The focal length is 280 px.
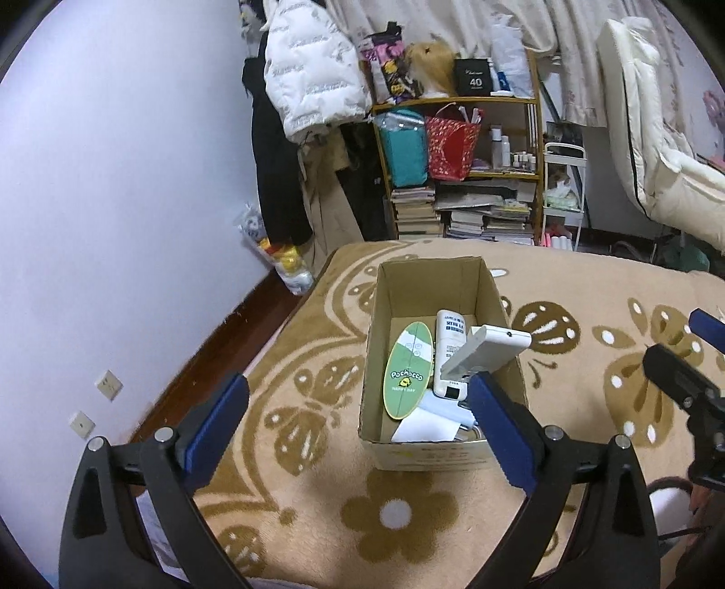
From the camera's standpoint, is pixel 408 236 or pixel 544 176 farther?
pixel 408 236

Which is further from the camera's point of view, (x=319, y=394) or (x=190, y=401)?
(x=190, y=401)

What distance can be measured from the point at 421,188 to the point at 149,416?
144.8 centimetres

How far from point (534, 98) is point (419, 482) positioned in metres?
1.198

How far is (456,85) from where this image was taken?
2.696 ft

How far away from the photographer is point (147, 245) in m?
0.785

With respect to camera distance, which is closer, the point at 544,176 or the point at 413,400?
the point at 413,400

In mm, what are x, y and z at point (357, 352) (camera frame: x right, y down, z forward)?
(0, 86, 424)

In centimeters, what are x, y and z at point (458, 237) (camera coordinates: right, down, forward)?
(45.4, -26.7, 119.5)

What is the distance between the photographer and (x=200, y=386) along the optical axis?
1003 mm

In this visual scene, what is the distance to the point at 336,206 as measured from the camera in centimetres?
115.6

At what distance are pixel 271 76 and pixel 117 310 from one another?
0.931 metres

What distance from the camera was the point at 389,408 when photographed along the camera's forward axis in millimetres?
290

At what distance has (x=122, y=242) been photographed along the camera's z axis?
0.691m

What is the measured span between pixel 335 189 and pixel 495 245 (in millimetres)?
756

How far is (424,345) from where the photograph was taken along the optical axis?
34.7cm

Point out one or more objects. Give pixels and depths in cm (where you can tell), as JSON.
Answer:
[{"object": "cardboard box", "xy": [424, 281], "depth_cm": 38.6}, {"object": "white remote", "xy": [449, 351]}, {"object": "patterned blanket", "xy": [408, 512], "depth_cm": 22.0}, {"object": "grey-white remote", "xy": [487, 351], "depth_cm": 22.6}, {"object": "green oval card", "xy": [408, 369], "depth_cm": 32.5}]

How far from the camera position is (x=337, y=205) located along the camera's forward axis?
1.153 metres
